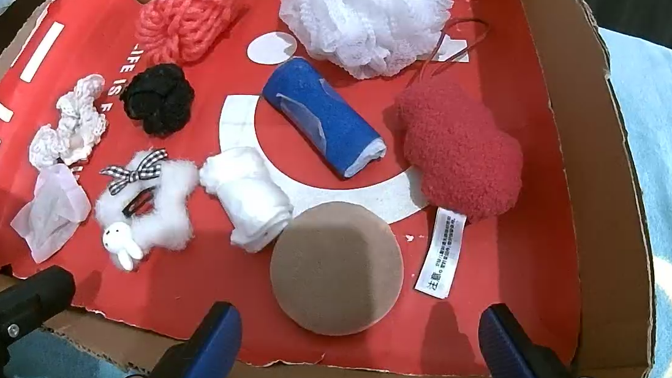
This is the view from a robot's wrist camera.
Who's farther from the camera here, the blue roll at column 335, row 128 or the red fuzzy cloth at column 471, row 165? the blue roll
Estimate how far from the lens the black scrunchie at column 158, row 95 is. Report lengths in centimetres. about 17.5 centimetres
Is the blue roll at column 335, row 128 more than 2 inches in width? no
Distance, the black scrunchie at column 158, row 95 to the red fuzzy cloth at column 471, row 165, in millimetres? about 159 millimetres
